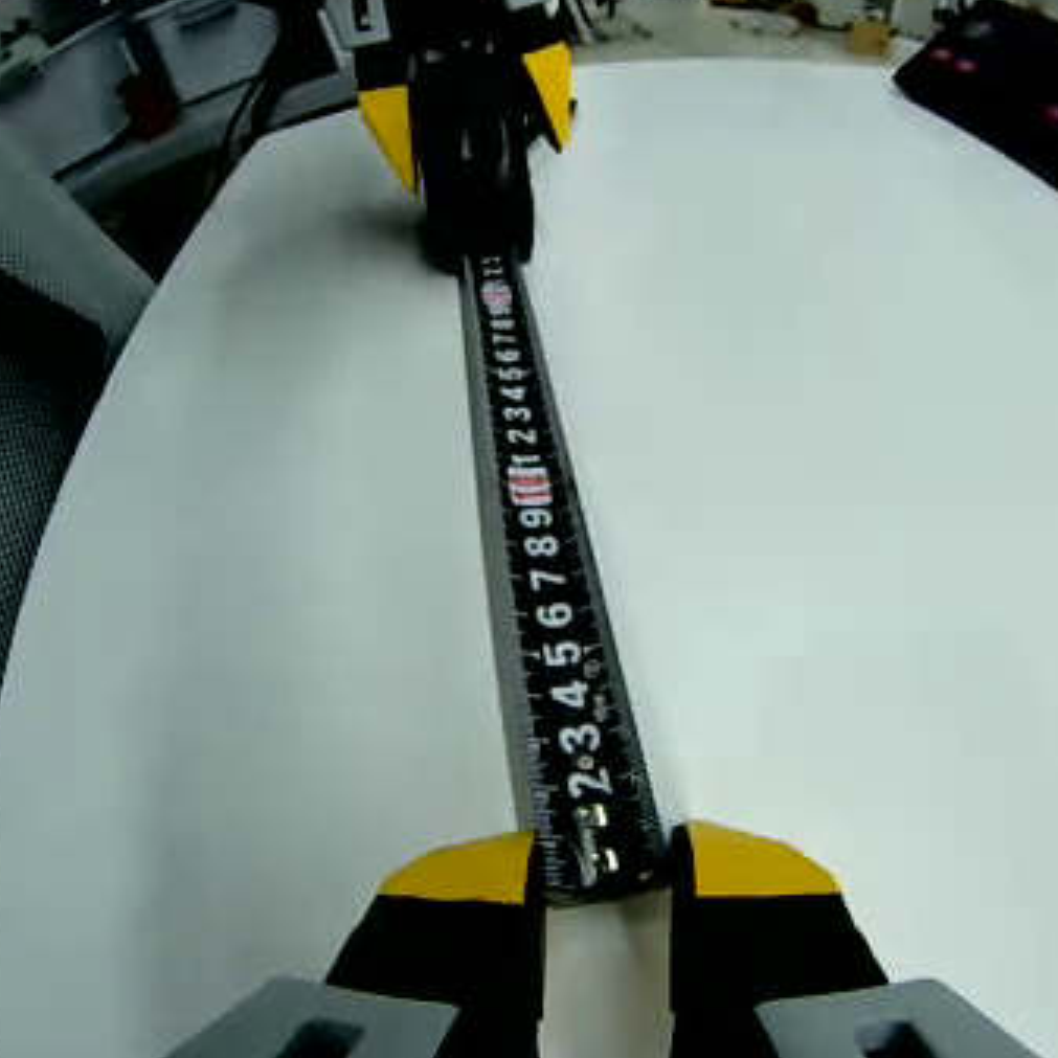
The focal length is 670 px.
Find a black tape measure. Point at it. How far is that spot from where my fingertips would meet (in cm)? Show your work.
Where the fingertips would meet: pixel (627, 808), depth ≈ 12.5 cm
Black tape measure: pixel (572, 729), depth ≈ 13.1 cm
Ahead = object depth - fingertip depth = 13.1 - 12.5 = 0.6 cm
Right of the fingertips ≈ -1.1 cm
Down from the fingertips ≈ -1.6 cm
Total distance = √(ahead² + right² + down²) = √(0.6² + (-1.1)² + (-1.6)²) = 2.0 cm
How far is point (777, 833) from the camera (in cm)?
12.2
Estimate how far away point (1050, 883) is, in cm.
10.6
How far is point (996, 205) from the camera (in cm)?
30.8
